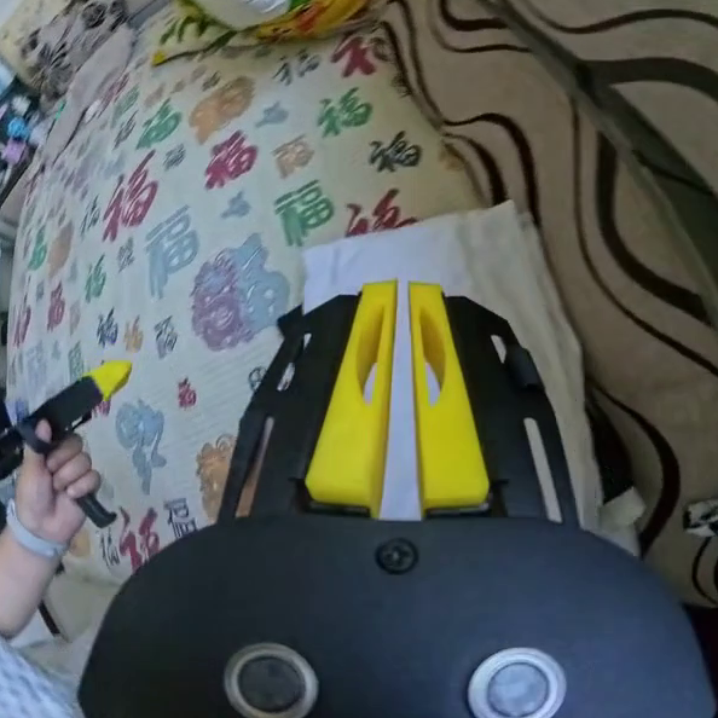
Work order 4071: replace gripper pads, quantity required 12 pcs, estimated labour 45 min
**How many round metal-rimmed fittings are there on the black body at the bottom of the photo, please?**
Two

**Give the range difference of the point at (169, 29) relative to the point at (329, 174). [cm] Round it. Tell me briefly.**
Around 15 cm deeper.

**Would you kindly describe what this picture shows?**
A black gripper with yellow jaws points over a folded white cloth on a cream fabric printed with colourful Chinese characters, while a hand at the left holds another black tool with a yellow tip and a brown patterned surface lies to the right.

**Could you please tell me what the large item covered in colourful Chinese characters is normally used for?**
Covering a bed

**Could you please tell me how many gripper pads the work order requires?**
The work order requires 12 pcs.

